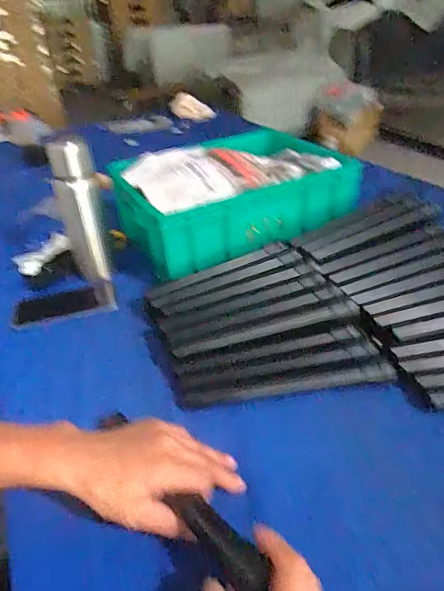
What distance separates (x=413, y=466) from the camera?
0.43 m

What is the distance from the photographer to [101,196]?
2.156 ft

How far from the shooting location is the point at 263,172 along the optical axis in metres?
0.75

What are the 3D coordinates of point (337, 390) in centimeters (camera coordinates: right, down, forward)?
(13.7, 11.1, 49.9)

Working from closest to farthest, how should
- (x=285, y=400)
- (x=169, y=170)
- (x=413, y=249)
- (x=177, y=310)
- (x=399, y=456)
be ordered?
1. (x=399, y=456)
2. (x=285, y=400)
3. (x=177, y=310)
4. (x=413, y=249)
5. (x=169, y=170)

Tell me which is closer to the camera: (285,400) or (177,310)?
(285,400)

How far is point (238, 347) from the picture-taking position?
21.36 inches

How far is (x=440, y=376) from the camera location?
0.50 metres

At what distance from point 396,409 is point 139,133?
1370 millimetres

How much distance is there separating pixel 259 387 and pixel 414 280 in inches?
11.44

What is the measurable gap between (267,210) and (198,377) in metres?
0.32

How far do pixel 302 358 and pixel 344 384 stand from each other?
0.06 meters

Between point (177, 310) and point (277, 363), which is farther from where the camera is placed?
point (177, 310)

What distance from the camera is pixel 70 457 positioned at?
358 mm

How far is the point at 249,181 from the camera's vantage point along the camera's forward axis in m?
0.71

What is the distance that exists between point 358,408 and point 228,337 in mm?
175

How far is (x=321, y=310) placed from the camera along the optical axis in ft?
1.82

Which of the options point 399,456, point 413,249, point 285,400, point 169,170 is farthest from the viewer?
point 169,170

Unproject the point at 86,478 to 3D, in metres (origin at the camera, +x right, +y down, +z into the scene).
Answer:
(-0.115, 0.154, 0.357)

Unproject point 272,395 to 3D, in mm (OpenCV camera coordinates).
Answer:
(60, 117, 500)

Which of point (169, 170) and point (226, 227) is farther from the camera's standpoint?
point (169, 170)

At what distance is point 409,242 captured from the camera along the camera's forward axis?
68.1 centimetres

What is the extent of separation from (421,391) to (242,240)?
35.5 cm
